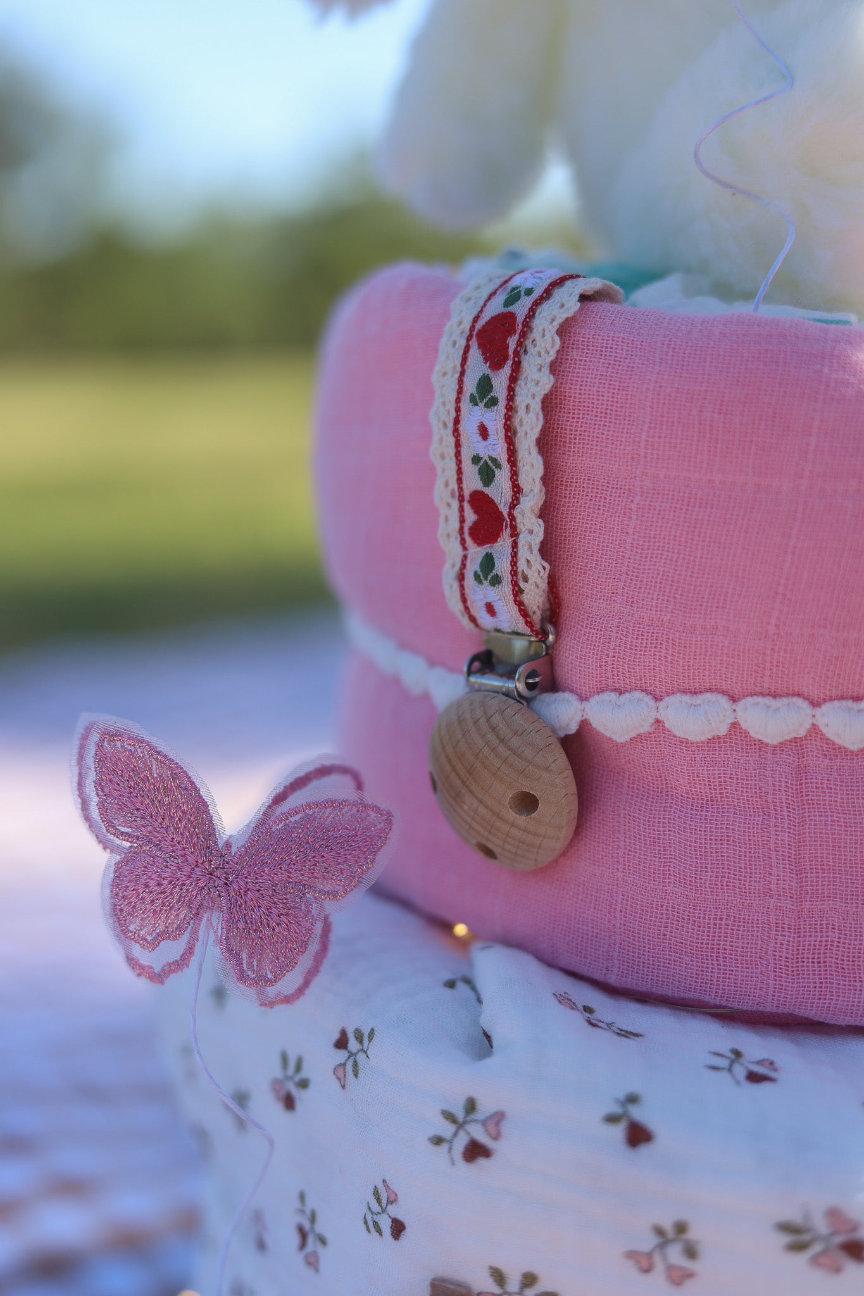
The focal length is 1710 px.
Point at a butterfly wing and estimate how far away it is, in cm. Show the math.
Pixel: (147, 843)
Edges: (118, 721), (178, 969)
Span in pixels = sqrt((178 - 118)**2 + (969 - 721)**2) = 255 px
True span ~ 4.9 cm
Distance from the camera = focal length * true span / span in pixels = 1710 * 4.9 / 255 = 32.9 cm
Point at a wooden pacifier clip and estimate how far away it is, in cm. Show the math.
Pixel: (502, 565)
Edges: (496, 275), (507, 866)
Span in pixels = sqrt((507 - 496)**2 + (866 - 275)**2) = 591 px
True span ~ 11.1 cm
Distance from the camera = focal length * true span / span in pixels = 1710 * 11.1 / 591 = 32.1 cm
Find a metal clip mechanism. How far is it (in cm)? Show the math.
Pixel: (512, 665)
Edges: (465, 670), (550, 661)
Span in pixels = sqrt((550 - 465)**2 + (670 - 661)**2) = 85 px
True span ~ 1.7 cm
Distance from the camera = focal length * true span / span in pixels = 1710 * 1.7 / 85 = 34.2 cm
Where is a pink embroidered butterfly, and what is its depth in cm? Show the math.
Pixel: (220, 869)
Edges: (78, 801), (340, 907)
Span in pixels = sqrt((340 - 78)**2 + (907 - 801)**2) = 283 px
True span ~ 5.4 cm
Distance from the camera = focal length * true span / span in pixels = 1710 * 5.4 / 283 = 32.6 cm
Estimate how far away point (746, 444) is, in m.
0.304
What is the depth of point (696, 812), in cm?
32.0
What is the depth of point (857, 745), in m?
0.315
